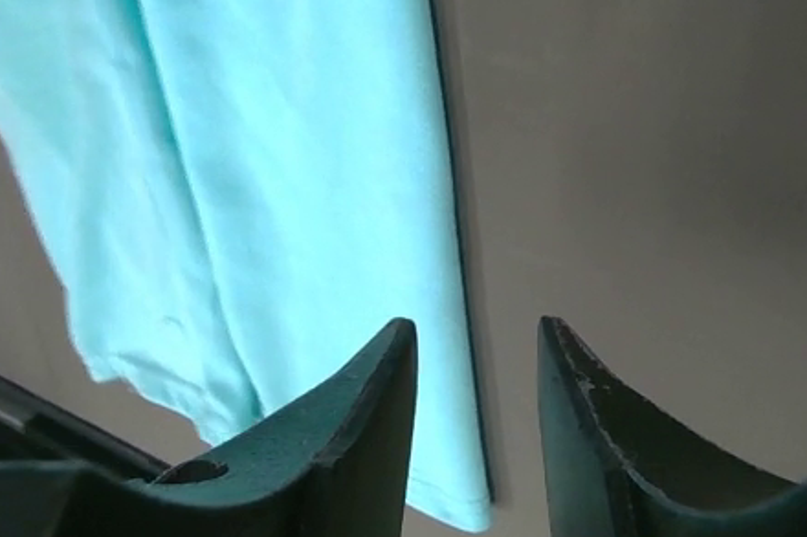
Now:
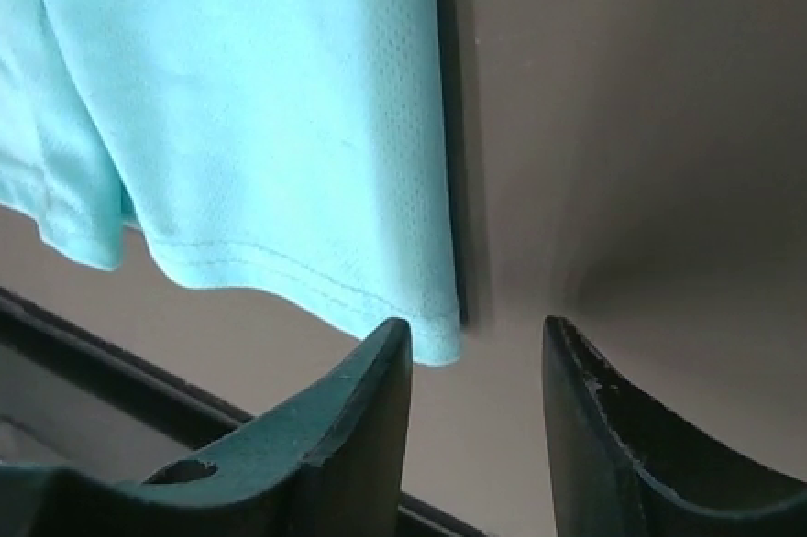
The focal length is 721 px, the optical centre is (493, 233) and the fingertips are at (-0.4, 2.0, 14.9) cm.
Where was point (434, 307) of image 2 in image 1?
[472, 495]
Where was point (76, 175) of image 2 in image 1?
[228, 396]
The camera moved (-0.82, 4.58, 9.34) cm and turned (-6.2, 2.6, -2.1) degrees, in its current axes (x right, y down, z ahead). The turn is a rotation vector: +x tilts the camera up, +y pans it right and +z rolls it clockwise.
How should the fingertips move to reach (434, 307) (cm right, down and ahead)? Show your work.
Same point in image 1: (472, 495)
Lens distortion: small
Corrected for the turn = (472, 495) rotated by (6.2, -2.6, 2.1) degrees = (432, 409)
Shift in y = 409 − 307 = 102 px
Pixels from centre = 409 − 233 = 176 px
Depth = (focal length × move down − pixels from centre × move ahead) ÷ shift = (721 × 4.58 − 176 × 9.34) ÷ 102 = (3302.18 − 1643.84) ÷ 102 = 1658.34 ÷ 102 = 16.3 cm
Right of the camera = (x − centre x) × depth ÷ focal length = (434 − 493) × 16.3 ÷ 721 = -1.3 cm
Down from the camera = (y − centre y) × depth ÷ focal length = (307 − 233) × 16.3 ÷ 721 = 1.7 cm
From the fingertips = (right, down, depth) − fingertips = (-1.3, 1.7, 16.3) − (-0.4, 2.0, 14.9) = (-0.9, -0.3, 1.4) cm
Would closing now pinch that exact spot? maybe
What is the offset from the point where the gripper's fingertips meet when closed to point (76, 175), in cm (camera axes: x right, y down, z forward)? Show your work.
Same point in image 1: (228, 396)
Lens distortion: small
Corrected for the turn = (228, 396) rotated by (6.2, -2.6, 2.1) degrees = (191, 307)
Shift in y = 307 − 175 = 132 px
Pixels from centre = 307 − 233 = 74 px
Depth = (focal length × move down − pixels from centre × move ahead) ÷ shift = (721 × 4.58 − 74 × 9.34) ÷ 132 = (3302.18 − 691.16) ÷ 132 = 2611.02 ÷ 132 = 19.8 cm
Right of the camera = (x − centre x) × depth ÷ focal length = (76 − 493) × 19.8 ÷ 721 = -11.5 cm
Down from the camera = (y − centre y) × depth ÷ focal length = (175 − 233) × 19.8 ÷ 721 = -1.6 cm
From the fingertips = (right, down, depth) − fingertips = (-11.5, -1.6, 19.8) − (-0.4, 2.0, 14.9) = (-11.1, -3.6, 4.9) cm
Would closing now pinch that exact spot? no
